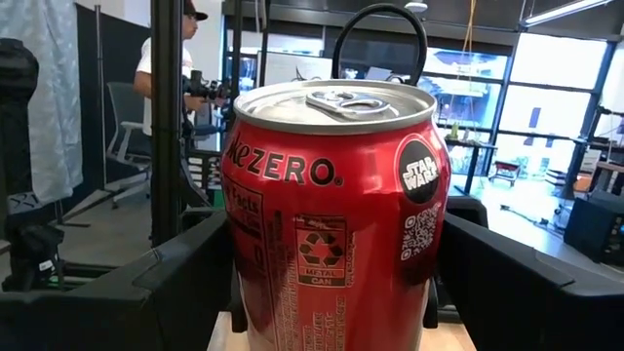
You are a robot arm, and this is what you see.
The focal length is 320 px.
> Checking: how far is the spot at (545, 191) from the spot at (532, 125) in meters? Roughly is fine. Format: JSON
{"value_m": 0.9}
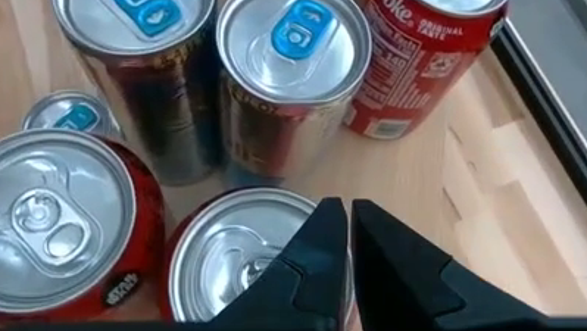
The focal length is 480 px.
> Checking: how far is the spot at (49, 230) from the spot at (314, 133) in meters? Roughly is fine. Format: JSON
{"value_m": 0.1}
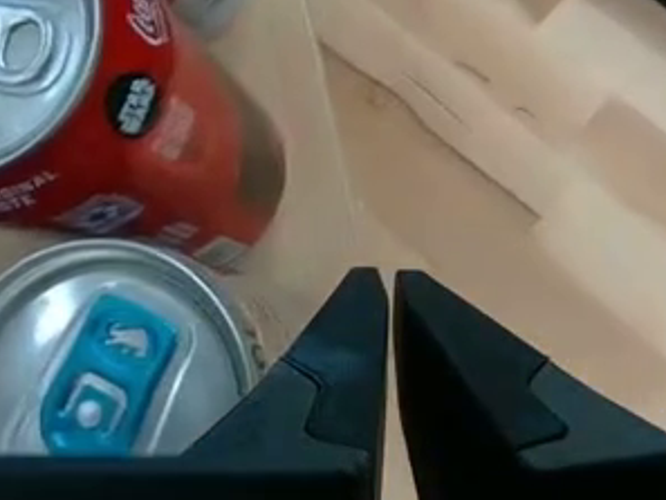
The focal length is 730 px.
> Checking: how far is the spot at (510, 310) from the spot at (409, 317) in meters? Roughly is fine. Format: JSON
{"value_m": 0.3}
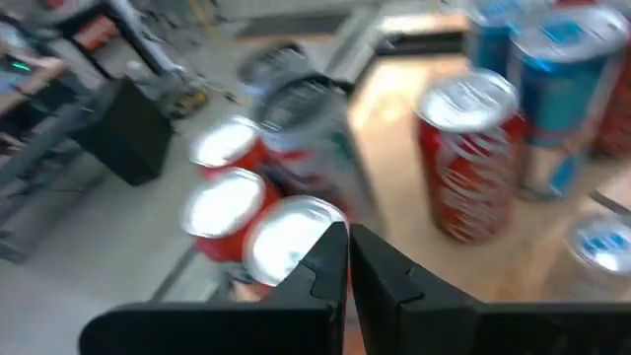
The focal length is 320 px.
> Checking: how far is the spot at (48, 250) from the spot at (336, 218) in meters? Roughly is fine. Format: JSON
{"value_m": 2.7}
